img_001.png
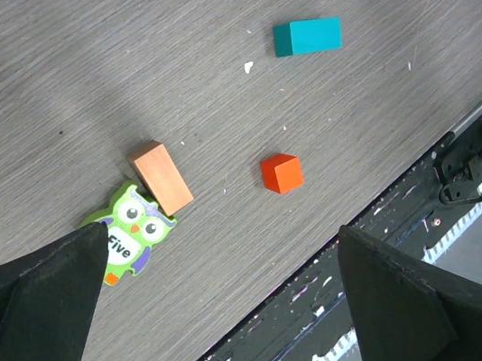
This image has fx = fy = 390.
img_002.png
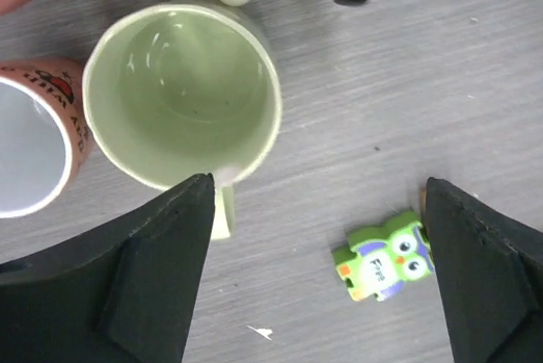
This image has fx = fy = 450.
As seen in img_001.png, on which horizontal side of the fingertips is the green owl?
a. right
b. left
b
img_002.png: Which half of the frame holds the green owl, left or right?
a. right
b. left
a
